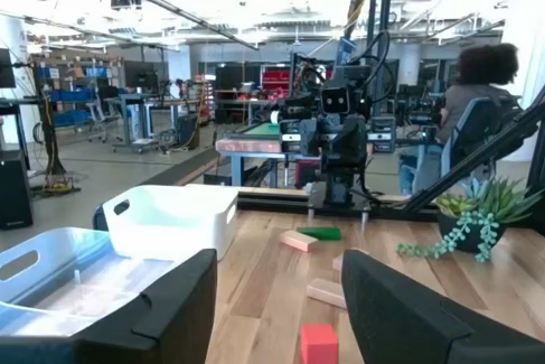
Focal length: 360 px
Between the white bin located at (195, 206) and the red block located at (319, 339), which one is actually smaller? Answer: red block
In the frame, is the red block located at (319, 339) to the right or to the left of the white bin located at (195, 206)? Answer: right
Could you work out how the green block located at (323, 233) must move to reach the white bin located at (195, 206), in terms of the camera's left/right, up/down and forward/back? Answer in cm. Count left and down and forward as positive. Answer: 23.5, -4.8, 4.2
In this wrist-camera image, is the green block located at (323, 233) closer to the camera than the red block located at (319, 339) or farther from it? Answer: farther
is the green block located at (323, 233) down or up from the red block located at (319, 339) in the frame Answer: up
